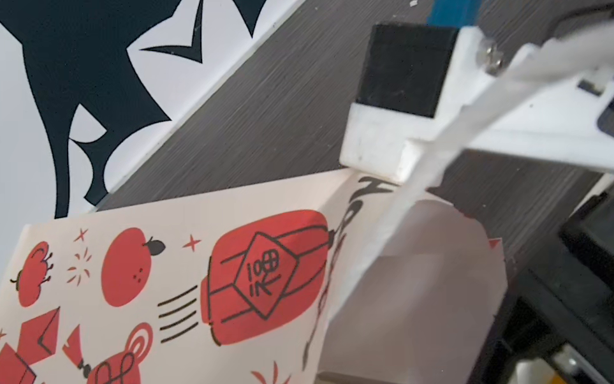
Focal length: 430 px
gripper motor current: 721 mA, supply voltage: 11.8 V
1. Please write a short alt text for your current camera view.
Open pale paper bag with red Lunar New Year-style artwork, seen next to white and black robot parts on a dark surface.
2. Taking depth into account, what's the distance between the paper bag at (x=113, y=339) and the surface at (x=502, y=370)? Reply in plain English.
It's about 141 mm.
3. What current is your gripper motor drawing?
My gripper motor is drawing 721 mA.
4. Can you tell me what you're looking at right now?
I see a pale paper bag with red festive drawings lying open on a dark wood-grain surface, with white and black robot parts beside it and a black-and-white graphic at the upper left.
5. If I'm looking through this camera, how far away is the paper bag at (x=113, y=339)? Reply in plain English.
164 mm.
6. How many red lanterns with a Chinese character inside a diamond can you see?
There is one.
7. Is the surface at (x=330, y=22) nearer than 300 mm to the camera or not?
no
